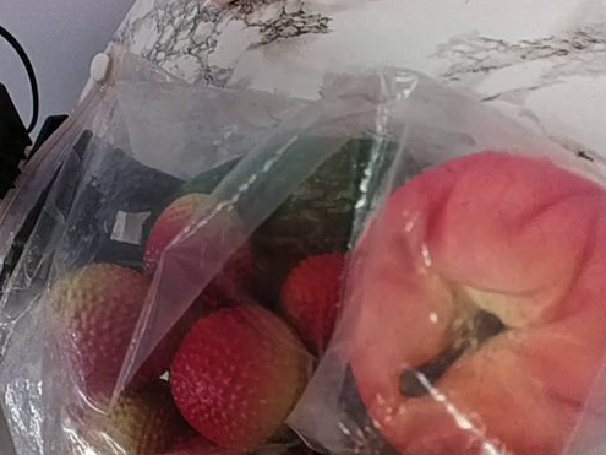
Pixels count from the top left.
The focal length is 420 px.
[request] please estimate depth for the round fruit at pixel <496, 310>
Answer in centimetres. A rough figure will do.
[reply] About 8 cm.
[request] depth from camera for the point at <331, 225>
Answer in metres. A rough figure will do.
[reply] I'd estimate 0.13 m.
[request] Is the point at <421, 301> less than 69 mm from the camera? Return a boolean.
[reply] False
